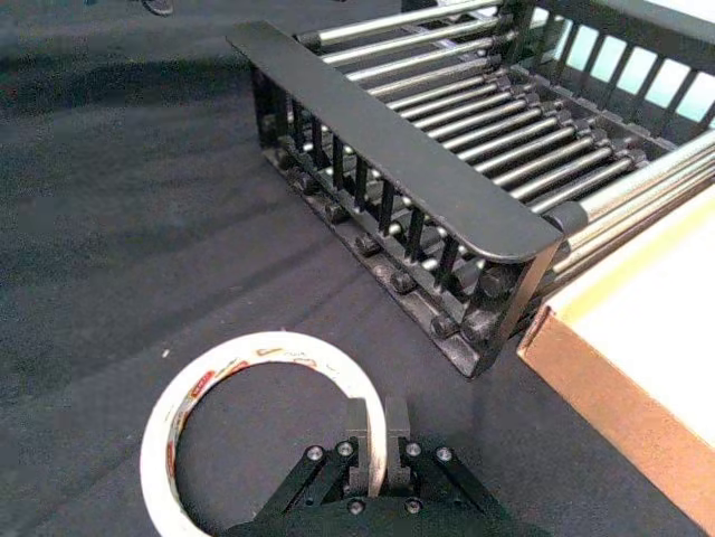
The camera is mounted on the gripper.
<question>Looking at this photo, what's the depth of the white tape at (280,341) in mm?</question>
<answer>199</answer>
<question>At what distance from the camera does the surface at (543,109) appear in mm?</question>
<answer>349</answer>
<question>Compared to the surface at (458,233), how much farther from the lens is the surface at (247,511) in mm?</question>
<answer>23</answer>
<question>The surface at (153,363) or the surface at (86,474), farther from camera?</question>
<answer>surface at (153,363)</answer>
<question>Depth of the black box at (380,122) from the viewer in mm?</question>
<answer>182</answer>
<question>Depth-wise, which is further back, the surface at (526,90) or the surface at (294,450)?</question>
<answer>surface at (526,90)</answer>
